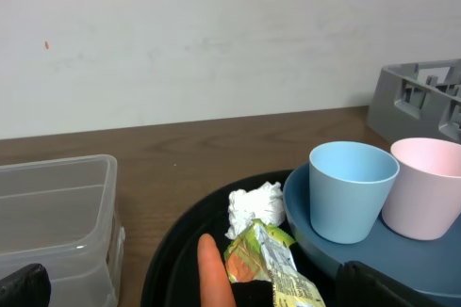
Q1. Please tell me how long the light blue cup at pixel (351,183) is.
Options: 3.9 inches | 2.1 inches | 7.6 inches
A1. 3.9 inches

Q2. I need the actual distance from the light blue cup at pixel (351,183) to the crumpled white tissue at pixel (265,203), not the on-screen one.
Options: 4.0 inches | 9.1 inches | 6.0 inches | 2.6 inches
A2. 4.0 inches

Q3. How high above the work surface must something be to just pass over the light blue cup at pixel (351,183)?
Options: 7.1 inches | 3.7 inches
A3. 3.7 inches

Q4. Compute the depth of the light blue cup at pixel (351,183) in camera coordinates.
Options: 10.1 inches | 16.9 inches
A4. 10.1 inches

